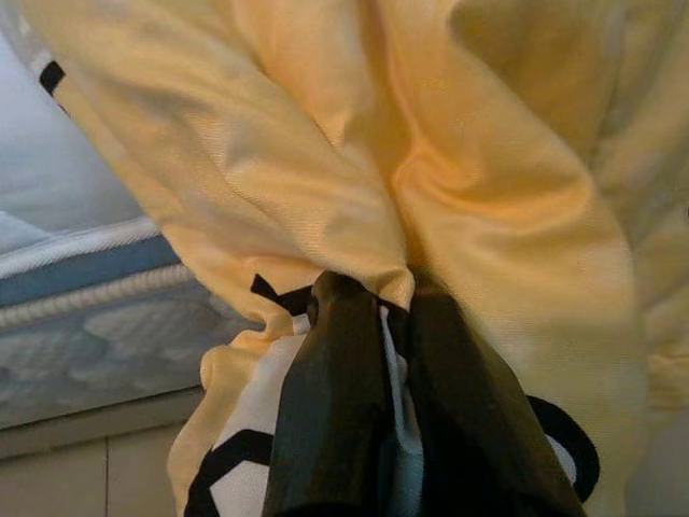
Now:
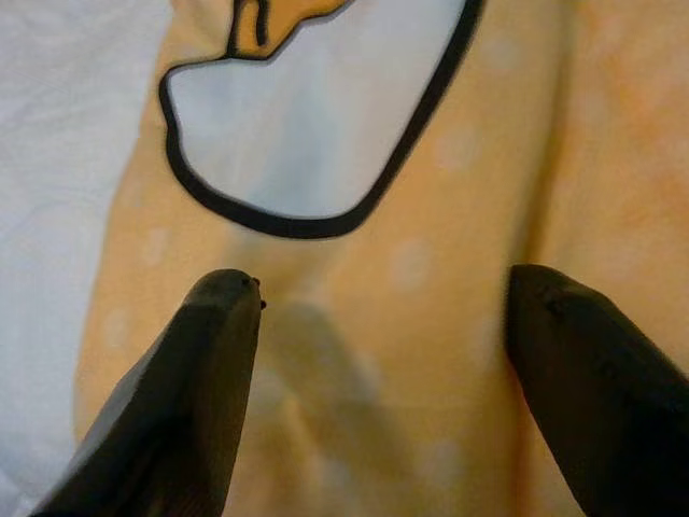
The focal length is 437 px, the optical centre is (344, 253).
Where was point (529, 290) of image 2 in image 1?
on the gripper
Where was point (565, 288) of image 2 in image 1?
on the gripper
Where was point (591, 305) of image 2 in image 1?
on the gripper
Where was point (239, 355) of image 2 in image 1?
on the gripper
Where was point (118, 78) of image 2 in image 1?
out of view
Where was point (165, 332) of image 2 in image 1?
on the gripper
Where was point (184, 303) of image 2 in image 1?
on the gripper
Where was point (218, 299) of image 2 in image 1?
on the gripper
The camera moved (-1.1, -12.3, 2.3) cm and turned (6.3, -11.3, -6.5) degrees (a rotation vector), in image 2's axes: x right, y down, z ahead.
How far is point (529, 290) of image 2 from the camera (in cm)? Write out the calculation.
Same point in image 1: it moves with the camera, so can't triangulate
Depth ≈ 8.8 cm
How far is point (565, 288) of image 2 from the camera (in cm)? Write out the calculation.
Same point in image 1: it moves with the camera, so can't triangulate
Depth ≈ 8.2 cm
